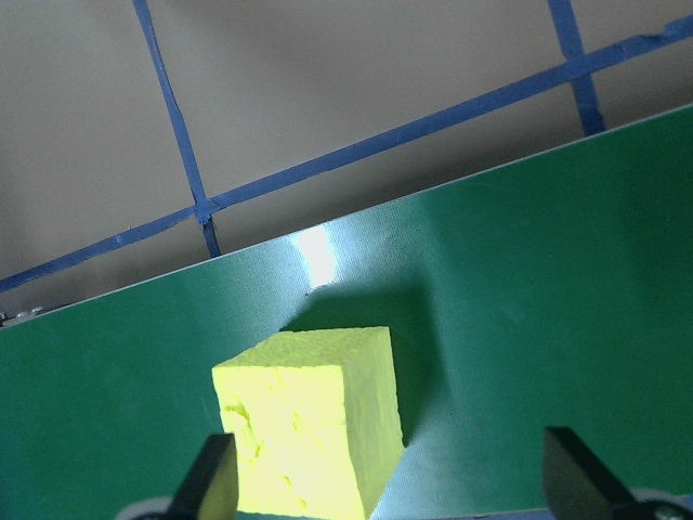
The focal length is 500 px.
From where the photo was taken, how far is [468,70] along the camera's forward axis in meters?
0.273

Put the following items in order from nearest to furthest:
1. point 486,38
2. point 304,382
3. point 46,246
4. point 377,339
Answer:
point 304,382 → point 377,339 → point 486,38 → point 46,246

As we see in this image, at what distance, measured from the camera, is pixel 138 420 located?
284 millimetres

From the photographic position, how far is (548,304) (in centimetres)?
21.0

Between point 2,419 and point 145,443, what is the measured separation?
11.0cm

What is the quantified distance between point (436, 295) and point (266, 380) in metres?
0.084

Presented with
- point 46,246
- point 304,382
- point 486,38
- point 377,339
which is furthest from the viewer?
point 46,246

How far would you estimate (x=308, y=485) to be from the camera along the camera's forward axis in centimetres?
19.1

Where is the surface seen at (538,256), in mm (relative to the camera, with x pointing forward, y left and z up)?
(209, -78, 1)

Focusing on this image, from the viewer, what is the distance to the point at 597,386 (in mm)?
207

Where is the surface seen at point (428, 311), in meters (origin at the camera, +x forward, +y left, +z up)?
(0.227, -0.035, -0.024)

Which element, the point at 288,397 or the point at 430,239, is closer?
the point at 288,397

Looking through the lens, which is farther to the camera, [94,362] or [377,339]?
[94,362]

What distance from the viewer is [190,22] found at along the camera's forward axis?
1.065 ft

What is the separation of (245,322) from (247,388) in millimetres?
64

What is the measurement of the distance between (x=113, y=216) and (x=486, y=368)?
285mm

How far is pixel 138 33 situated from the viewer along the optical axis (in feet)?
1.111

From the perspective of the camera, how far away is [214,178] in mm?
333

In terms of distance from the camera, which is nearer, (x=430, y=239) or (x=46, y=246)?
(x=430, y=239)

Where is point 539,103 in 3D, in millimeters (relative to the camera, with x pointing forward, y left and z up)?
(263, -99, 82)

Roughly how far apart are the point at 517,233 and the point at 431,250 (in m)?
0.037

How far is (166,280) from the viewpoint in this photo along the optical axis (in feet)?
0.877

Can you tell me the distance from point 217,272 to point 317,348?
0.259 feet
